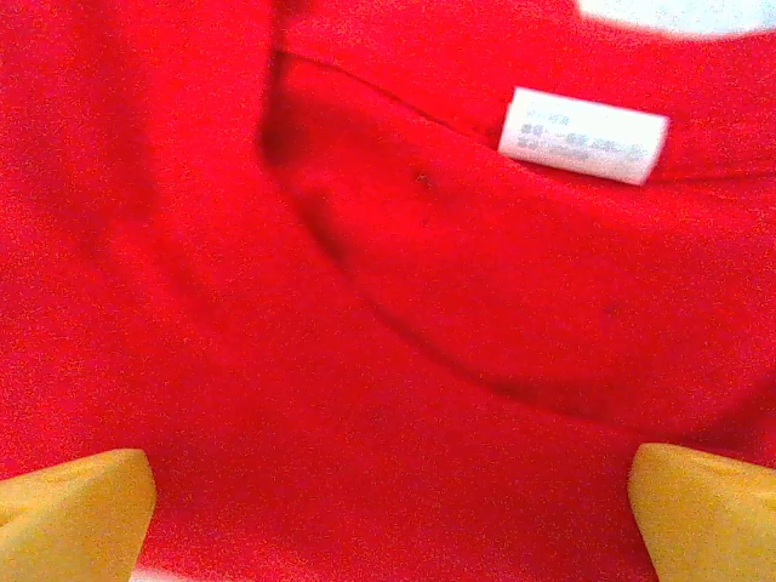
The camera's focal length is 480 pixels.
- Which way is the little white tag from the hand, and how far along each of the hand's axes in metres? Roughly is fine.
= right by 0.04, up by 0.06, forward by 0.03
